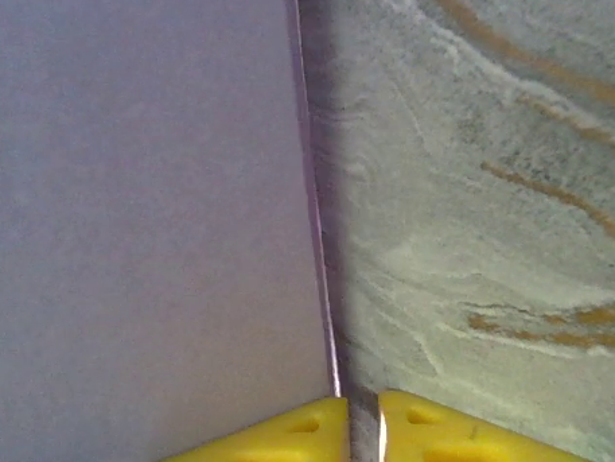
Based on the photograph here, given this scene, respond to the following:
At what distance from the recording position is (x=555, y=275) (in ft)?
0.189

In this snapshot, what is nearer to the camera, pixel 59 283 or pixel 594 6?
pixel 594 6

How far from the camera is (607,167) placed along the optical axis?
1.92 inches

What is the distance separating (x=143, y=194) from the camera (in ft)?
0.245

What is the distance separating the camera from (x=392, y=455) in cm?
7.0

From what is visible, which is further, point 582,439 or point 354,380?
point 354,380

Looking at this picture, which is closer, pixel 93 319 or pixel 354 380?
pixel 93 319

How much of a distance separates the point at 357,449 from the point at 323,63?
7.6 centimetres

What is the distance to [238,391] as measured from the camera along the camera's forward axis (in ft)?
0.275

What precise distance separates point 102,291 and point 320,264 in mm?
33

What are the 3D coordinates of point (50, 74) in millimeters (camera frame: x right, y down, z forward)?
(-32, -20, 69)

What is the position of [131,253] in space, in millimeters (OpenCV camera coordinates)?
(-24, 3, 75)

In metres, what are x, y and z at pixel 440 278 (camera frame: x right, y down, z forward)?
(0.019, 0.007, 0.072)

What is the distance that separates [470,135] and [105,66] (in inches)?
1.88

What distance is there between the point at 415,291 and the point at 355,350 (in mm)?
23

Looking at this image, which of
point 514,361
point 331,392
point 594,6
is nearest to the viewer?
point 594,6

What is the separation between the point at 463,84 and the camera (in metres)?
0.059

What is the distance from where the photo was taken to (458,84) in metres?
0.059

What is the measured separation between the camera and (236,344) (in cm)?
8.3

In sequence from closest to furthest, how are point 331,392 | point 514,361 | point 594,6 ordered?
point 594,6 < point 514,361 < point 331,392

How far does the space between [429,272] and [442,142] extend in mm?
20

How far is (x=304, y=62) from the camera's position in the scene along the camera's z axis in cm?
7.9
